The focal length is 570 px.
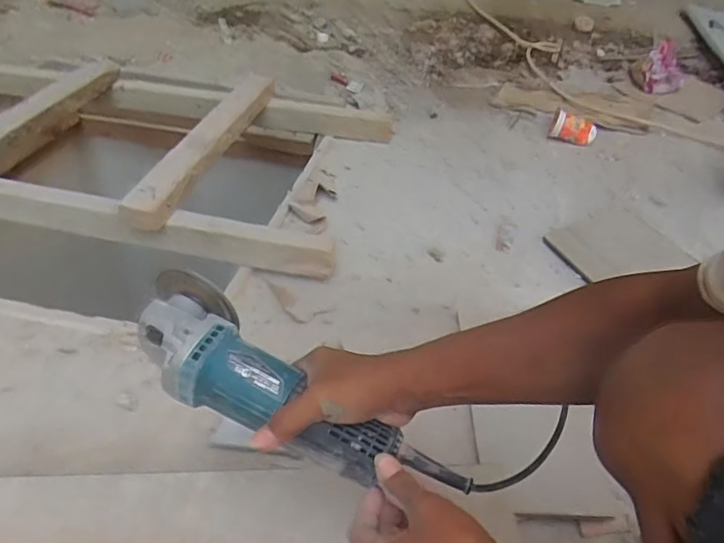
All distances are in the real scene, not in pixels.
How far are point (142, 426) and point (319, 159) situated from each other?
0.659 meters

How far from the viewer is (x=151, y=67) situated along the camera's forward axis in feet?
4.846

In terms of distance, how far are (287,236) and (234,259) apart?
0.095m

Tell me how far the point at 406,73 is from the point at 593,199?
0.673 m

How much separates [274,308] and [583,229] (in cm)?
58.1

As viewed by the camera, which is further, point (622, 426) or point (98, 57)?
point (98, 57)

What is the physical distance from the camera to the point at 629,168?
1146mm

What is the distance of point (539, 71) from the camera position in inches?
57.87

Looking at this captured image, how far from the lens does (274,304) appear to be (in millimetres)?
879

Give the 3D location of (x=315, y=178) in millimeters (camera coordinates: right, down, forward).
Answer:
(-92, -186, 1152)

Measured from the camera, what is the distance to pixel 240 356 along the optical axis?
47.1cm

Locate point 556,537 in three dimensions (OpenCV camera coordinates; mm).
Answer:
(215, 294, 625)

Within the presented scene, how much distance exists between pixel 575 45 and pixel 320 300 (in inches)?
43.76

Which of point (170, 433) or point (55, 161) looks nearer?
point (170, 433)

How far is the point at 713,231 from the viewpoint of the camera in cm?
99.3

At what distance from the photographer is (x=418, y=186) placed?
3.669ft

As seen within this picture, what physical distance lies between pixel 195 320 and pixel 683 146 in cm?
111.9

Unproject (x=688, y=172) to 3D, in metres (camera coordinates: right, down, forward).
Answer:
(0.661, -0.201, 1.127)

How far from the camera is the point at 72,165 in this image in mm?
1585

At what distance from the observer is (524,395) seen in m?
0.427

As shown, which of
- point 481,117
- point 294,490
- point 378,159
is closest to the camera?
point 294,490

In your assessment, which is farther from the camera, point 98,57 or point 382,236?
point 98,57

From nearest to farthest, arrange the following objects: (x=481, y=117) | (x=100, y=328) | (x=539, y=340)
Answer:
(x=539, y=340) → (x=100, y=328) → (x=481, y=117)
